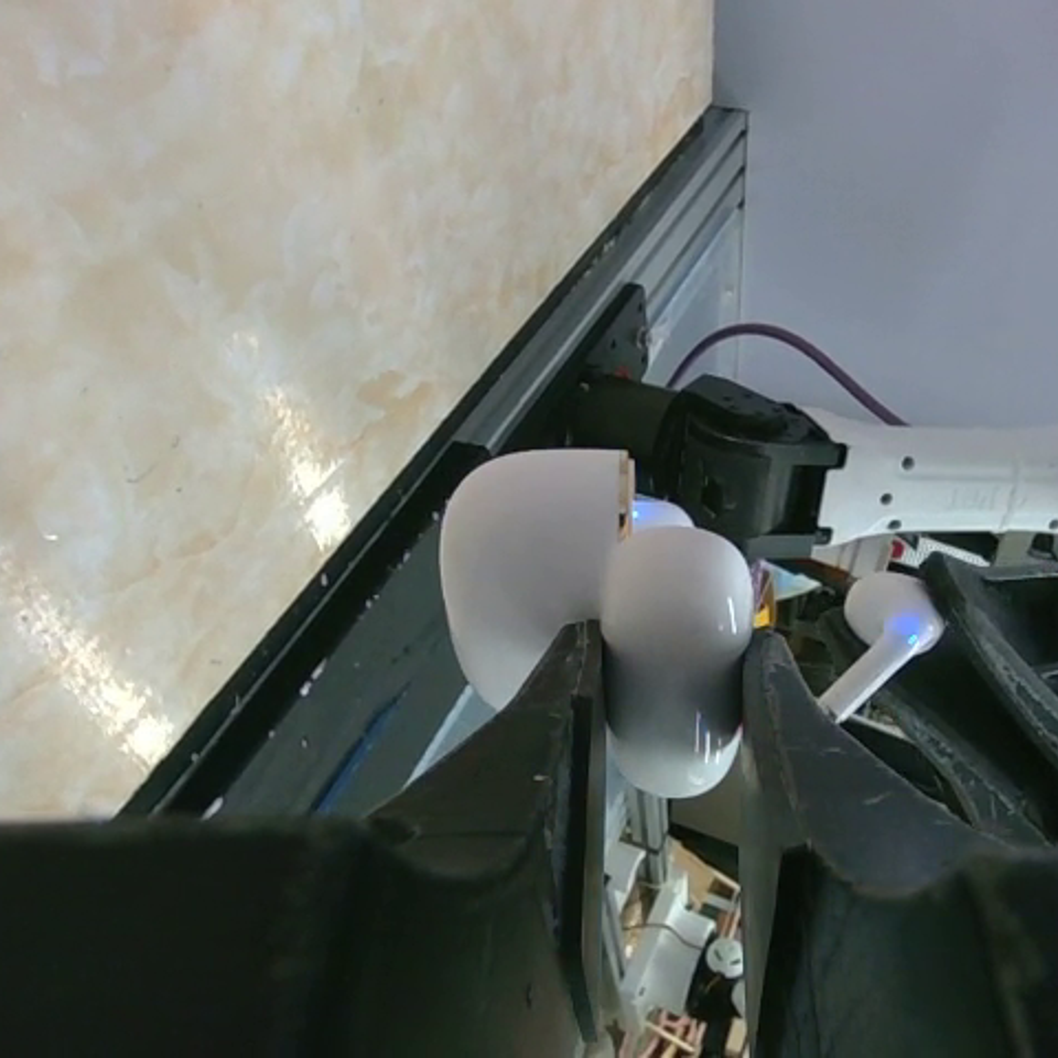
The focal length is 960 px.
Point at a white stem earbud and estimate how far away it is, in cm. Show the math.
Pixel: (891, 616)
Endpoints: (844, 612), (894, 671)
Size in pixels = √((894 − 844)² + (671 − 612)²) = 77 px
True size ≈ 1.5 cm
Distance from the camera = focal length × true size ÷ size in pixels = 960 × 1.5 ÷ 77 = 18.7 cm
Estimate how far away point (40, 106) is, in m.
0.221
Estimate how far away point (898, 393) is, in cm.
84.4
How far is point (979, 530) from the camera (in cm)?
53.5
